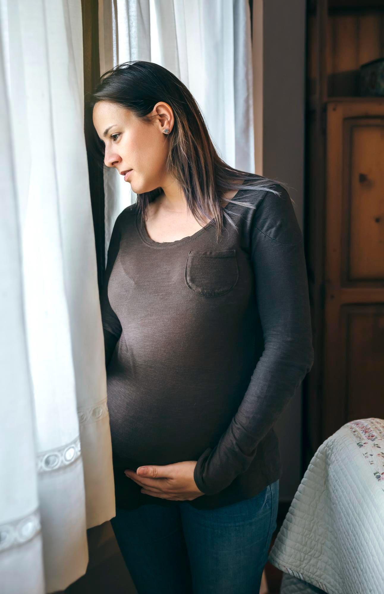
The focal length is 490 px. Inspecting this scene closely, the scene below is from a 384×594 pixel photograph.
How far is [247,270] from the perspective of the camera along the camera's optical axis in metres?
0.91

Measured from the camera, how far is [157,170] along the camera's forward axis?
97cm

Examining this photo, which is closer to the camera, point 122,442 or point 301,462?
point 122,442

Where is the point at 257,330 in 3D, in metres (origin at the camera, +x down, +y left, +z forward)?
(0.07, -0.13, 0.98)

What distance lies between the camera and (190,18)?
1452mm

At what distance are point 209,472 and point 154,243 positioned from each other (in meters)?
0.44

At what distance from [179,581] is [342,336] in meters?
1.28

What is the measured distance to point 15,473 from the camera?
531 mm

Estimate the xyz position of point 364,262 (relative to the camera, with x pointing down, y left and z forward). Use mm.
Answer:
(-140, -704, 2014)

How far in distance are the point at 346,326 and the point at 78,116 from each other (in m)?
1.58

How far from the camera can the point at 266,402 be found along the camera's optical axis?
86cm

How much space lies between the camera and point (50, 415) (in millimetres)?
645

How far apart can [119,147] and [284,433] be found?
5.65 ft

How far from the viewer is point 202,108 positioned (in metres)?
1.49

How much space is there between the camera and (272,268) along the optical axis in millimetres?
864

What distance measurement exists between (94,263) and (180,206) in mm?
312

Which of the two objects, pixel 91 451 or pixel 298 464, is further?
pixel 298 464

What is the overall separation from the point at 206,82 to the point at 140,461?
112cm

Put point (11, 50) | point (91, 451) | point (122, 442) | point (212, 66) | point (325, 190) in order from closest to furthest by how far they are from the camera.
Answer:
point (11, 50), point (91, 451), point (122, 442), point (212, 66), point (325, 190)

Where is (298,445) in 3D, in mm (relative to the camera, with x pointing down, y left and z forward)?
(691, -494, 2289)

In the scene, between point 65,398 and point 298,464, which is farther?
point 298,464

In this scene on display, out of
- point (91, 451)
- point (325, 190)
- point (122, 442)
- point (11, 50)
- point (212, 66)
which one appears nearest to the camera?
point (11, 50)

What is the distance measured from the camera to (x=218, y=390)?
2.94 ft
